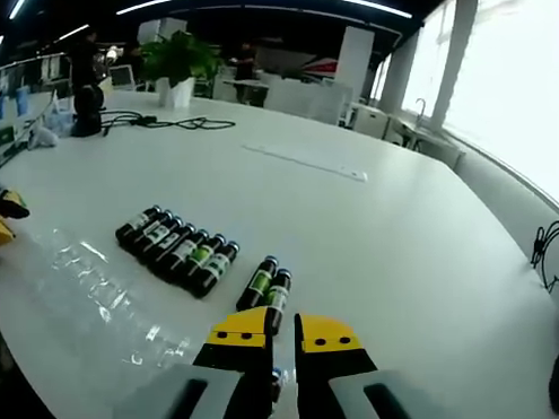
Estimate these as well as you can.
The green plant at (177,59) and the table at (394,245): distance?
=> 35.5 in
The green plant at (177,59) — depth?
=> 27.3 in
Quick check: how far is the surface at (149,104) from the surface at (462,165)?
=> 78.7 in
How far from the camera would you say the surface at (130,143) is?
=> 18.2 in
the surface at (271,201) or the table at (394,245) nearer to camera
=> the table at (394,245)
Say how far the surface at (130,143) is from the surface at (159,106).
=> 19.9 in
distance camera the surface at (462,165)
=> 53.3 in
